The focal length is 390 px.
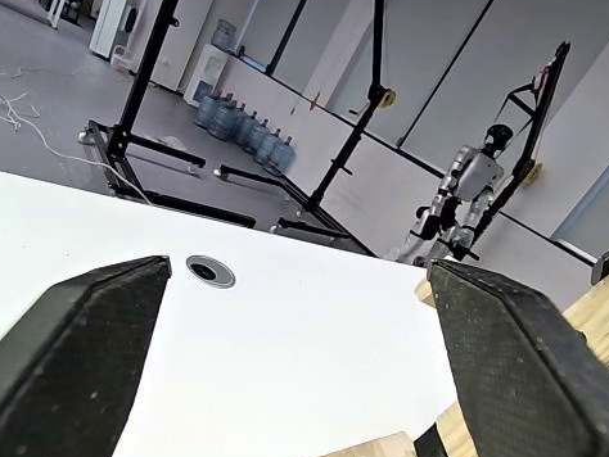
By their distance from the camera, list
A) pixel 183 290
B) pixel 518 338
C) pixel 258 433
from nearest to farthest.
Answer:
pixel 518 338, pixel 258 433, pixel 183 290

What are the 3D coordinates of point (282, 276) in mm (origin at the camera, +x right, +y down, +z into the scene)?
(-30, 64, 511)

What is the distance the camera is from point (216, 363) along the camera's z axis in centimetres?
31.4

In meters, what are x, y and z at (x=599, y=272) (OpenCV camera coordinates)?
(0.183, 0.028, 0.240)

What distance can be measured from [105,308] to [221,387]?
0.827 ft

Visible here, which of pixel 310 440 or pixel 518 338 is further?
pixel 310 440

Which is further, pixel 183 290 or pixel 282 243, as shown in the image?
pixel 282 243

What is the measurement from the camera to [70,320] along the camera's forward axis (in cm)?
6.1

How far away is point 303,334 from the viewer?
1.366 ft

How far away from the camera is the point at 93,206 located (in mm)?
427

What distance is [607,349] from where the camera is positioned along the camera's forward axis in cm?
22.0

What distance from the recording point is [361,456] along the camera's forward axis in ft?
0.863

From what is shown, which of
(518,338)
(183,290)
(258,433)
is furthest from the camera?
(183,290)

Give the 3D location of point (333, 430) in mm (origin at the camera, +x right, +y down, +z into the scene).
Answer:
(24, 165, 315)

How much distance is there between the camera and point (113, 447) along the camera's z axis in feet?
0.237

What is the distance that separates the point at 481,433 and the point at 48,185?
0.467 meters

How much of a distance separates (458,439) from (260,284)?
0.271m

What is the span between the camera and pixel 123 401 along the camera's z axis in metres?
0.075

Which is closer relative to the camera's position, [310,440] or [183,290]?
[310,440]

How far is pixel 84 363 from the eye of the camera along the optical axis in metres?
0.063

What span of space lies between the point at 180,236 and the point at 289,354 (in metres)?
0.197

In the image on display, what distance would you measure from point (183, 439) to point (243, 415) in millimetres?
51
